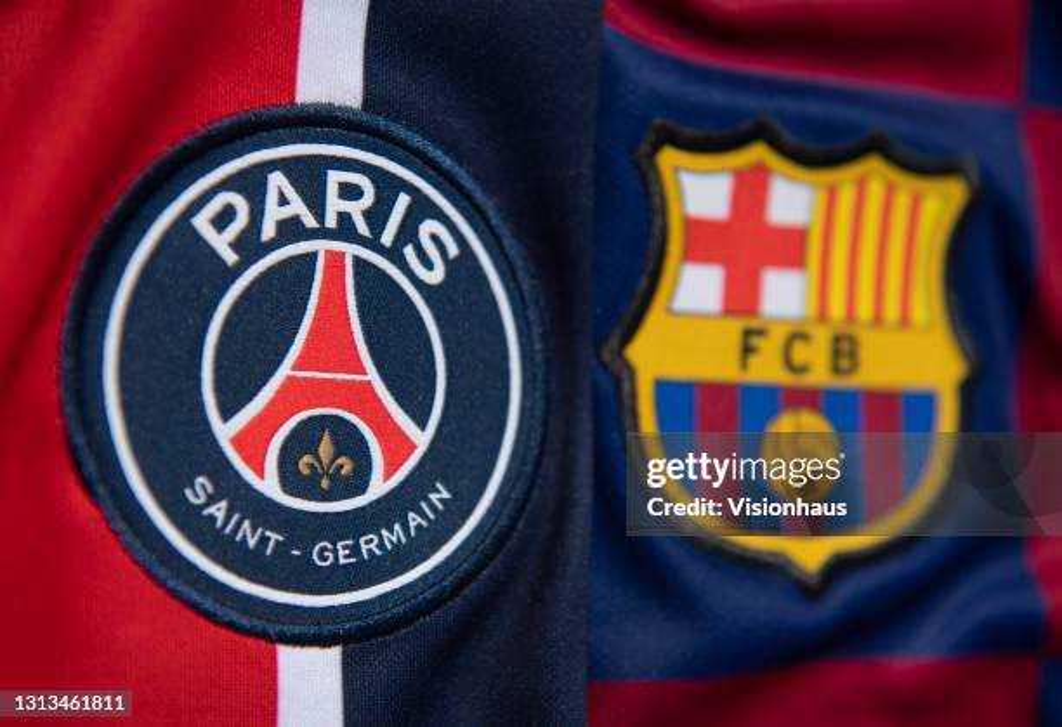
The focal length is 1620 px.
Q1. camera to pixel (365,108) distance pls
A1. About 23.2cm.

Q2. How far is it from the psg club badge at (304,377) over to pixel (592,212)?
A2. About 5.1cm.

Q3. What's the depth of the psg club badge at (304,377) in this frame?
A3. About 22.8cm.

Q4. What's the z-distance of pixel (592,212) from the camera?
A4. About 24.5cm.

